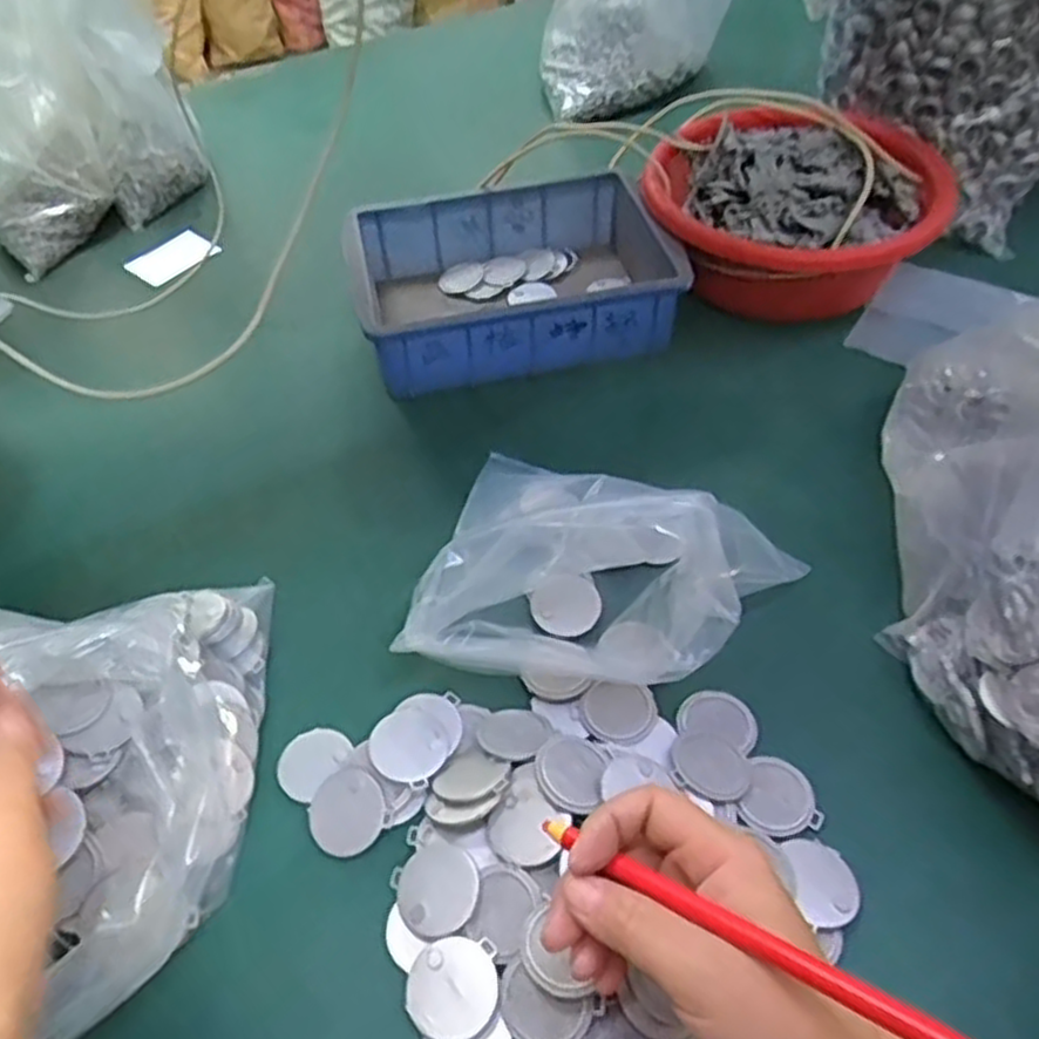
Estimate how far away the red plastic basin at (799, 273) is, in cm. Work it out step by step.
Opposite edges: (641, 201), (958, 201)
Real size ~ 25.0 cm
Size in pixels = 958 - 641 = 317 px
Focal length ~ 840 px
Depth = focal length * real size / size in pixels = 840 * 25.0 / 317 = 66.2 cm
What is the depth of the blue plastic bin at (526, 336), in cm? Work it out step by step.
Opposite edges: (357, 311), (684, 251)
Real size ~ 26.5 cm
Size in pixels = sqrt((684 - 357)**2 + (311 - 251)**2) = 332 px
Depth = focal length * real size / size in pixels = 840 * 26.5 / 332 = 67.0 cm
